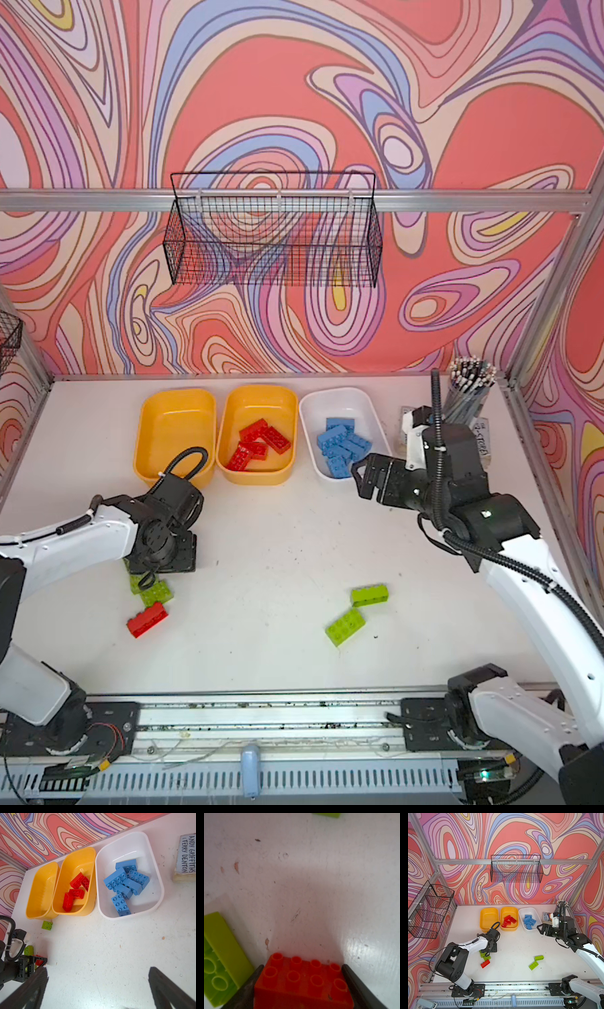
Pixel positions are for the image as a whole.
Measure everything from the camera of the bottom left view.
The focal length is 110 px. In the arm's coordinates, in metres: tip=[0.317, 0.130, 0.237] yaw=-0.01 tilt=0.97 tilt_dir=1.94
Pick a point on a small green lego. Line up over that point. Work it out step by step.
Small green lego: at (46, 925)
Going straight down, the gripper lands at: (137, 964)
Offset right in the image ≈ -0.331 m
Offset up in the image ≈ 0.137 m
Image right, in the arm's axes = (cos(yaw), sin(yaw)) = (cos(-0.01), sin(-0.01)) = (1.000, -0.010)
Image up, in the arm's axes = (-sin(yaw), cos(yaw)) = (0.010, 1.000)
Move = offset right × image right + offset up × image up = -0.331 × (1.000, -0.010) + 0.137 × (0.010, 1.000) = (-0.330, 0.140) m
Target = tip + move = (0.317, 0.130) + (-0.330, 0.140) = (-0.013, 0.270) m
Length of the move = √((-0.330)² + 0.140²) = 0.358 m
Lined up to begin with (within 0.02 m)? 0.358 ≥ 0.02, so no
